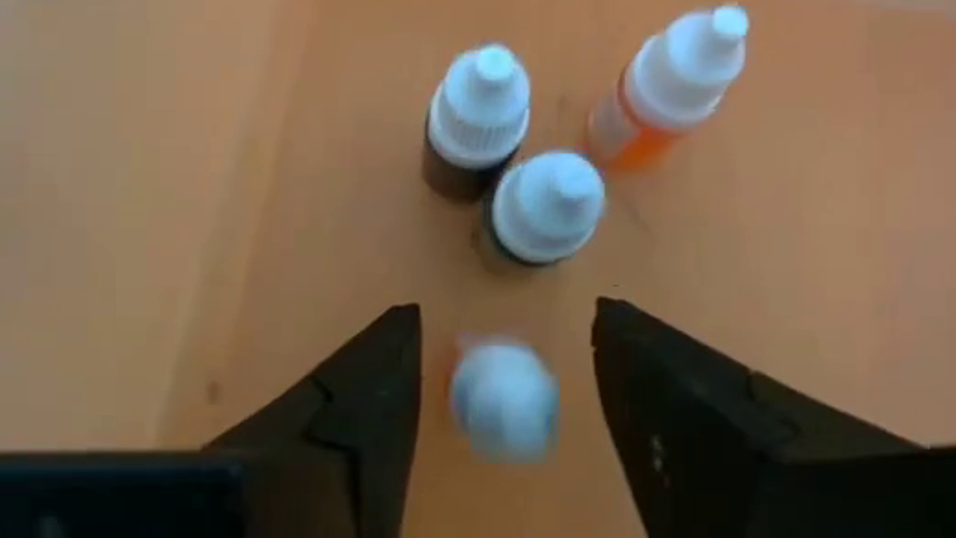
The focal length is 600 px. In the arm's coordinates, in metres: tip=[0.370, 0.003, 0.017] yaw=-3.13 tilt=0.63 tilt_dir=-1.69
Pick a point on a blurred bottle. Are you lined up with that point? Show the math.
Blurred bottle: pixel (503, 396)
Where the gripper would land if lowered vertically: (484, 327)
Offset right in the image ≈ -0.002 m
Offset up in the image ≈ -0.014 m
Image right, in the arm's axes = (cos(yaw), sin(yaw)) = (cos(-3.13), sin(-3.13)) = (-1.000, -0.012)
Image up, in the arm's axes = (-sin(yaw), cos(yaw)) = (0.012, -1.000)
Move = offset right × image right + offset up × image up = -0.002 × (-1.000, -0.012) + (-0.014) × (0.012, -1.000) = (0.002, 0.014) m
New position = tip + move = (0.370, 0.003) + (0.002, 0.014) = (0.372, 0.017) m
Distance to move = √(0.002² + 0.014²) = 0.014 m
Lined up (within 0.02 m)? 0.014 < 0.02, so yes
